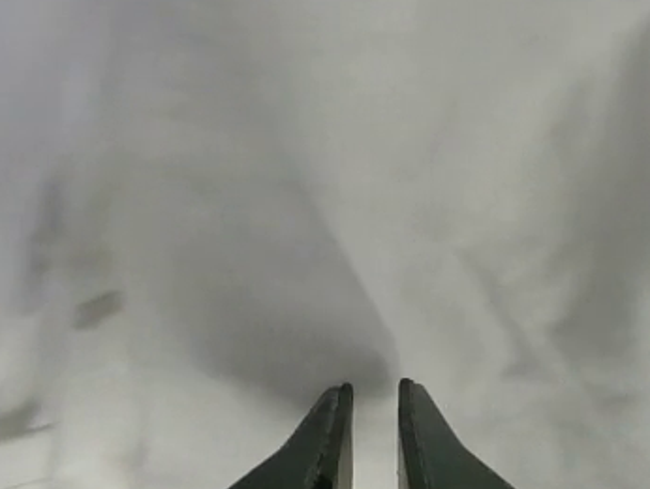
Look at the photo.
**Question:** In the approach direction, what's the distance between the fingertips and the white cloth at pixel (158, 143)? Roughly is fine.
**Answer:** 3 centimetres.

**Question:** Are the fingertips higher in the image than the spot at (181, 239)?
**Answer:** No.

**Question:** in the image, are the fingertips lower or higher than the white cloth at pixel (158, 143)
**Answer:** Lower.

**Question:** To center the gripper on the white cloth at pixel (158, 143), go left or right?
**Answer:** Left.

